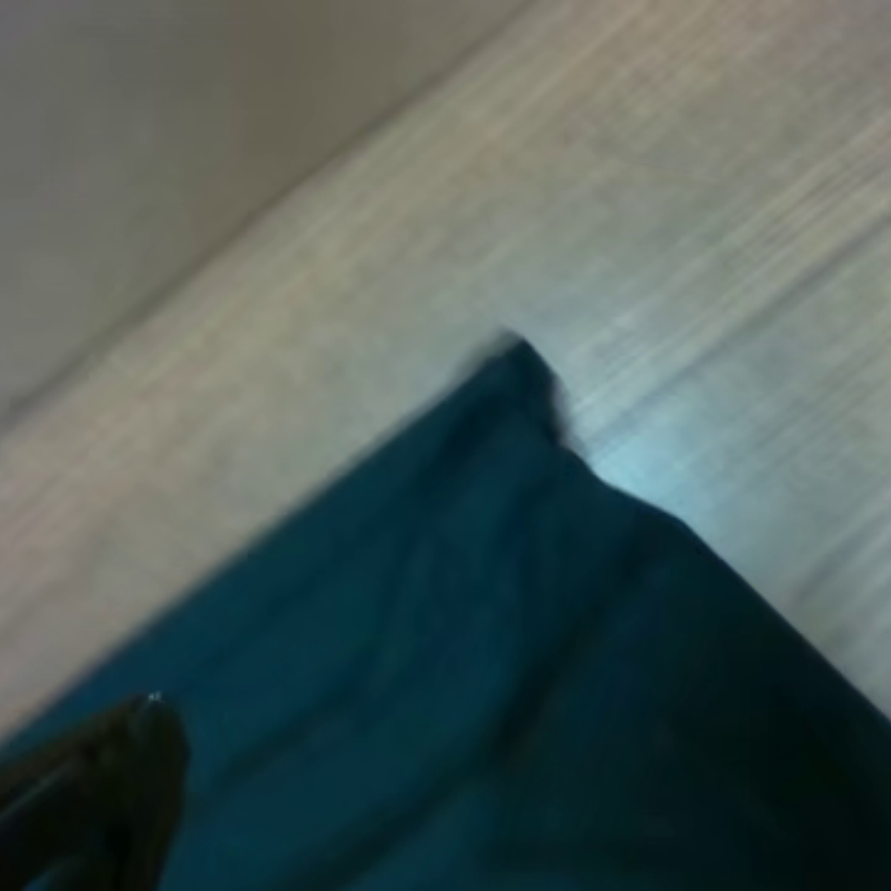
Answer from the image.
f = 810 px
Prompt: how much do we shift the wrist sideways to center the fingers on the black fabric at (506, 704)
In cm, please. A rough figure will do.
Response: left by 2 cm

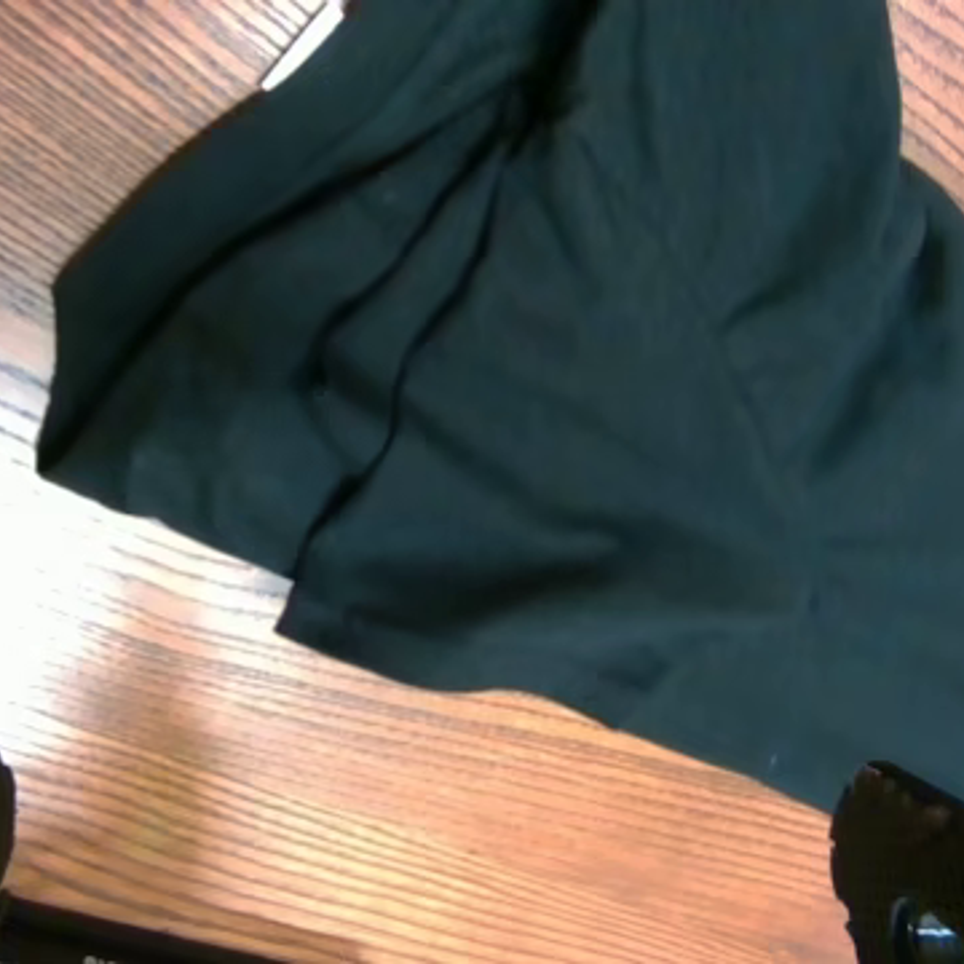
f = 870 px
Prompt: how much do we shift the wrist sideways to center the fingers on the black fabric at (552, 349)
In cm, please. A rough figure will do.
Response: right by 4 cm

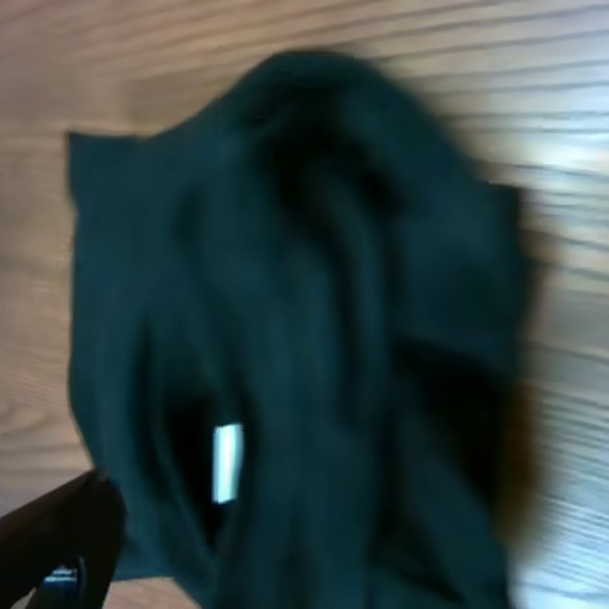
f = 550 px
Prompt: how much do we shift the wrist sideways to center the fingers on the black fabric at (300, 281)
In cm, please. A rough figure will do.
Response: left by 3 cm

